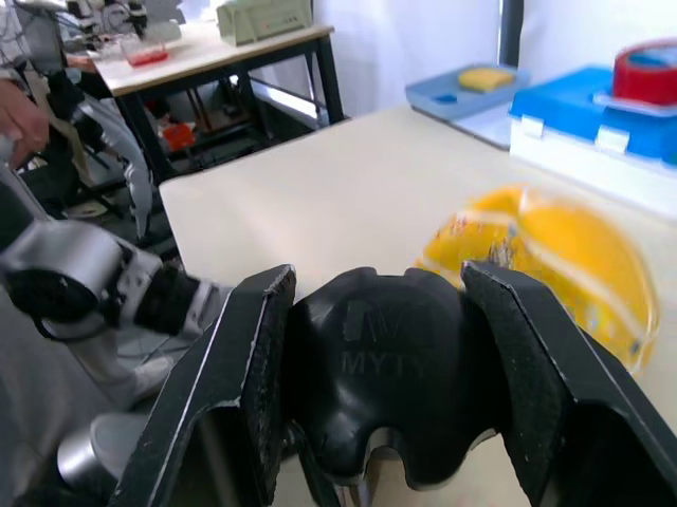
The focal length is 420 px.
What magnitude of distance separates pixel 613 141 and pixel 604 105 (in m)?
0.077

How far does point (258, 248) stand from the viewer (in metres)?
0.579

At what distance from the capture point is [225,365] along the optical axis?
0.062 m

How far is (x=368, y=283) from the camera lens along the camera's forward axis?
0.086 m

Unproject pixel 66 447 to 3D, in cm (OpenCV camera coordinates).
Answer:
(-29.5, 21.2, 43.7)

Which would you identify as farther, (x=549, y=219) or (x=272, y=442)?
(x=549, y=219)

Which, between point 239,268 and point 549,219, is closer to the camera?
point 549,219

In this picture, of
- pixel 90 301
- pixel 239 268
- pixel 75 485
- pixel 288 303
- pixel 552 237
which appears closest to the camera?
pixel 288 303

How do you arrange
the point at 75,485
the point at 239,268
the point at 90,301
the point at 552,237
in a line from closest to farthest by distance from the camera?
the point at 552,237
the point at 90,301
the point at 75,485
the point at 239,268

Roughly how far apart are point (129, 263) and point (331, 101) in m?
1.377

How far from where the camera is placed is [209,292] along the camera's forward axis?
36.7 cm

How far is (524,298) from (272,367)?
0.046 m

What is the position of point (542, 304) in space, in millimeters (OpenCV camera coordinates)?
(34, 9, 70)

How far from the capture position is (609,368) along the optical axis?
0.060 metres

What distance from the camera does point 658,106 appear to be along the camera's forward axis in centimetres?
50.8

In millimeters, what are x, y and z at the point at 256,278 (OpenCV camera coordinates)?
(-18, 6, 89)

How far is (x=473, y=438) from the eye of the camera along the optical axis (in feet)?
0.234

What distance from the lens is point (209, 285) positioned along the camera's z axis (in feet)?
1.218

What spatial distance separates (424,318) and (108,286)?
13.06 inches

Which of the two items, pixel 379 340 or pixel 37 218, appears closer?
pixel 379 340

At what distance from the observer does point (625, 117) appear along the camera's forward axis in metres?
0.513

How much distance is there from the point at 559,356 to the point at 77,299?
354 millimetres
